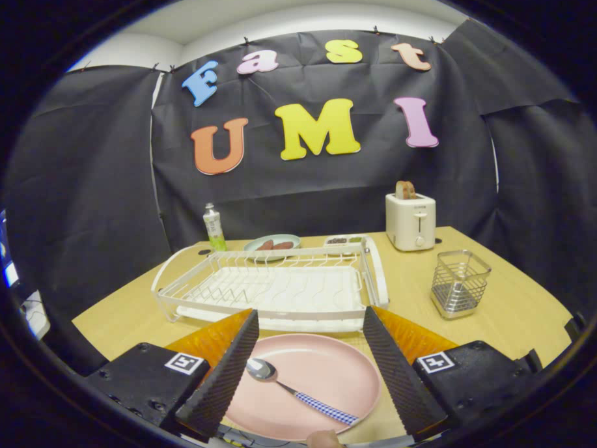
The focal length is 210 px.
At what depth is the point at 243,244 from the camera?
2.856 ft

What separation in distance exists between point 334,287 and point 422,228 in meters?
0.32

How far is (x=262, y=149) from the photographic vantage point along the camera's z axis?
34.57 inches

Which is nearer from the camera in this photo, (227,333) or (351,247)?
(227,333)

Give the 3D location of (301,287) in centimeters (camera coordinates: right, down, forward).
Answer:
(0.6, 15.6, 43.3)

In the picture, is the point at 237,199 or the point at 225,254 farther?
the point at 237,199

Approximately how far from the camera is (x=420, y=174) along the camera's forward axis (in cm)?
77.9

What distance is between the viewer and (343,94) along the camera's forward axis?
758 millimetres

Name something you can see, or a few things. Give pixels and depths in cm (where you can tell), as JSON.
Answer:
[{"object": "square wire basket", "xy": [461, 282]}, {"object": "pink plate", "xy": [320, 369], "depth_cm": 20.4}, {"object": "white wire dish rack", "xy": [275, 284]}, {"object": "slim bottle", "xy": [213, 228], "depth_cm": 68.5}, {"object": "wooden bench", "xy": [514, 309]}, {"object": "spoon", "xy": [329, 410]}]

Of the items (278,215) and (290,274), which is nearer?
(290,274)

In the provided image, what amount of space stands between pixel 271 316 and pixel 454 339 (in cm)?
27.8

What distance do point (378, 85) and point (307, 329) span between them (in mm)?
1078

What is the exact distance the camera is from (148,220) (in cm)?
87.6

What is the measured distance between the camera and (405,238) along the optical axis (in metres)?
0.54

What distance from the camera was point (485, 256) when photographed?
396 mm

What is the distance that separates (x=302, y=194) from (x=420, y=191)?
0.53 metres

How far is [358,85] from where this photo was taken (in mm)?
730

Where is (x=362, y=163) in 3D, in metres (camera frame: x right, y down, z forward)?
(0.266, -0.295, 0.817)
